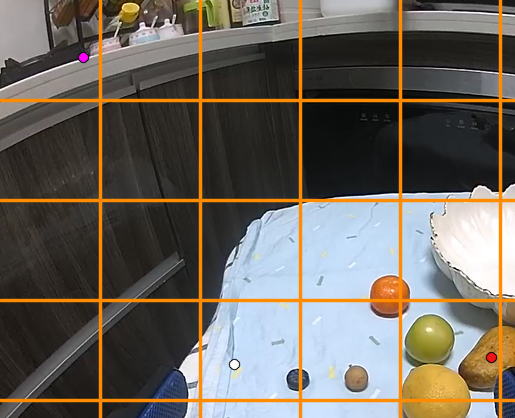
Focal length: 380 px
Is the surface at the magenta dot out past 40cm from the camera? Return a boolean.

true

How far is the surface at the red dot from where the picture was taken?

~26.0cm

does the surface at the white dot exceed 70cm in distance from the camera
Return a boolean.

false

